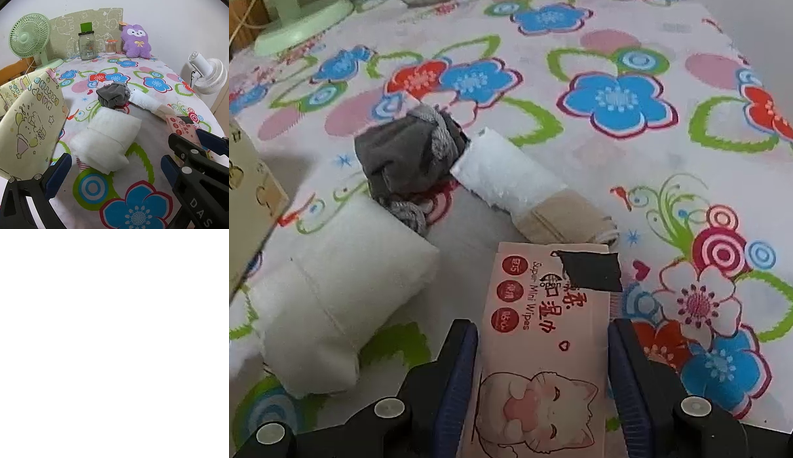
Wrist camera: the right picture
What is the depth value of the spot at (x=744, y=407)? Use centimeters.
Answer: 12.4 centimeters.
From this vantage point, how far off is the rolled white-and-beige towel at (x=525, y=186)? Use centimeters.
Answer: 19.1 centimeters.
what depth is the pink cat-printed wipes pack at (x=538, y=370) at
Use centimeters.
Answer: 11.2 centimeters.
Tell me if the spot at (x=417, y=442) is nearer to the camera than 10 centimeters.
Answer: Yes.
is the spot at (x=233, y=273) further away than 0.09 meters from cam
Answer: Yes.
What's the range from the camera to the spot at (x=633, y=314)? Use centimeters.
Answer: 15.7 centimeters.
